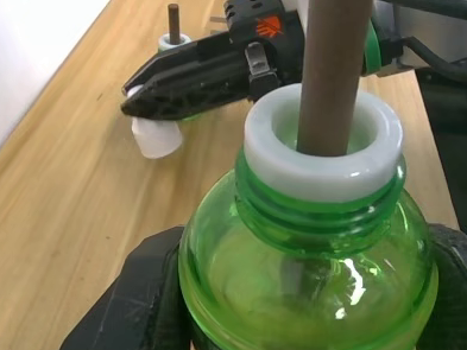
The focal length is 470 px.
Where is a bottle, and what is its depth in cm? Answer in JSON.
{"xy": [309, 271], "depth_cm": 6.7}
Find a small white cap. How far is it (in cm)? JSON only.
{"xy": [166, 37], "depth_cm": 31.3}
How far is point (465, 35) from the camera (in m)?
0.231
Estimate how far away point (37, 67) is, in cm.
32.6
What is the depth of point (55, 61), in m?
0.354
